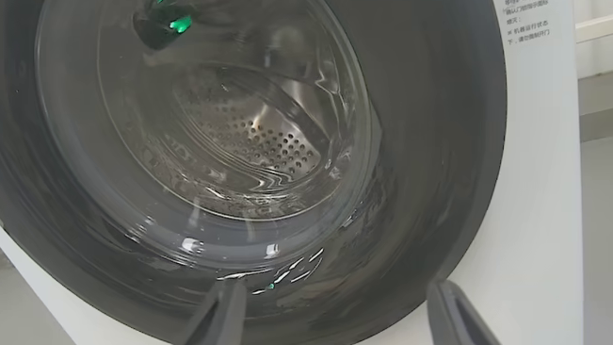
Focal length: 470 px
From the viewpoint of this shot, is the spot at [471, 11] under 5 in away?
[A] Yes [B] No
B
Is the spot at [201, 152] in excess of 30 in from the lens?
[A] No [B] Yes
A
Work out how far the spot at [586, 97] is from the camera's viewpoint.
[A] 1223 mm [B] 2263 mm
A
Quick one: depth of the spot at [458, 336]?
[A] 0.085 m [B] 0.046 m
A
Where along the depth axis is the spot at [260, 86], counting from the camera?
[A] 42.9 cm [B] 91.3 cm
A
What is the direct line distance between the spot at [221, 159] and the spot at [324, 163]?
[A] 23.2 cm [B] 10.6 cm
B
